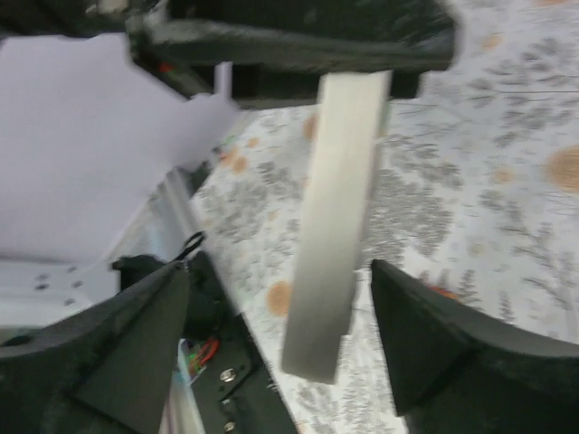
> Could you check if the point at (154, 160) is closer to the camera than 40 cm? (yes/no)
No
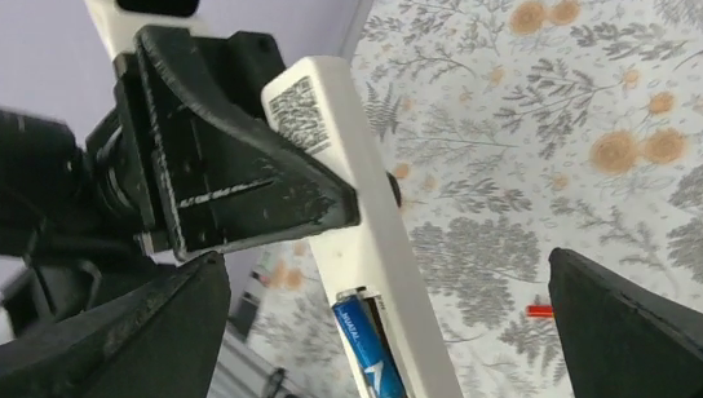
> Could you check if the point at (272, 54) is closer to the camera than 10 cm? (yes/no)
No
